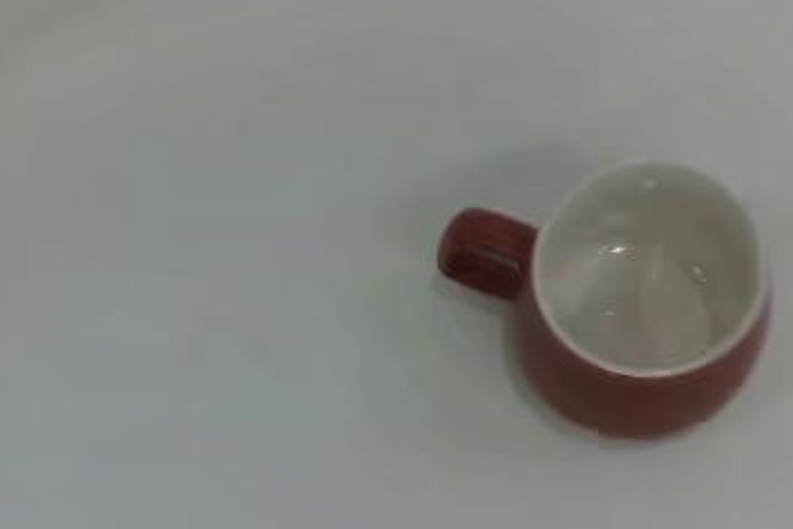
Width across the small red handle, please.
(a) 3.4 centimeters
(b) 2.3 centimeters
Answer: (a) 3.4 centimeters
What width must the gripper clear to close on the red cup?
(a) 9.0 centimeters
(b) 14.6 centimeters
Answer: (a) 9.0 centimeters
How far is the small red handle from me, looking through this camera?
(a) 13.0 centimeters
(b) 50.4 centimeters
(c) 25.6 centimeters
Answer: (b) 50.4 centimeters
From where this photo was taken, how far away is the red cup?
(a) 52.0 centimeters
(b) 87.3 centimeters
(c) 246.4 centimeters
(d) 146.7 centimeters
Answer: (a) 52.0 centimeters
